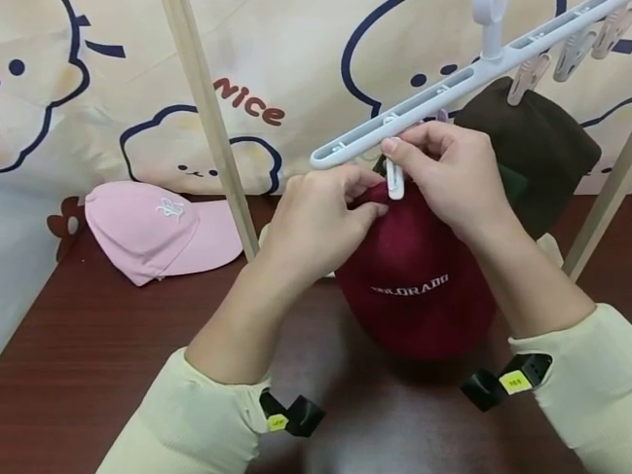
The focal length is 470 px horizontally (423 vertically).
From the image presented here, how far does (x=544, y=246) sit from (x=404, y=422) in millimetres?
341

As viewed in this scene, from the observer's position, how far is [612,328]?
0.307 meters

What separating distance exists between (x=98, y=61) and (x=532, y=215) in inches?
22.27

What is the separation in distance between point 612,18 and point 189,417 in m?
0.540

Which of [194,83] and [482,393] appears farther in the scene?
[194,83]

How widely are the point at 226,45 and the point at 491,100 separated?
0.313 meters

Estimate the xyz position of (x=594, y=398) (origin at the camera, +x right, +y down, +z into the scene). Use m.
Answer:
(0.185, 0.118, 0.308)

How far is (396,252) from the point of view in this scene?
1.357 ft

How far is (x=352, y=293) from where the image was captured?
1.662 ft

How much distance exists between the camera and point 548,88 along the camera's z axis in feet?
1.850

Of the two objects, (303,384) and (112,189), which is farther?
(112,189)

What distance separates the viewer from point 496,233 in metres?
0.328

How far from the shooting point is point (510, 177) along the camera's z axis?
0.486 metres

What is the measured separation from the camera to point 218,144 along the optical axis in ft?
1.560

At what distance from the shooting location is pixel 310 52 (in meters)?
0.528

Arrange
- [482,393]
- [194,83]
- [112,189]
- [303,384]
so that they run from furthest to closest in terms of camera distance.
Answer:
[112,189]
[303,384]
[194,83]
[482,393]

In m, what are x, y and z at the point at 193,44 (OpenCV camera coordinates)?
(-0.106, -0.185, 0.394)

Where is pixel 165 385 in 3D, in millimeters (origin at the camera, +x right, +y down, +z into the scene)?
(-108, 118, 353)

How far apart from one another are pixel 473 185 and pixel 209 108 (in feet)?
0.856

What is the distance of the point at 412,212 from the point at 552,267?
0.405ft

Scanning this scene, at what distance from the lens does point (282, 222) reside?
350 millimetres

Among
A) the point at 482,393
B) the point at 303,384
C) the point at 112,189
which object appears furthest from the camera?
the point at 112,189
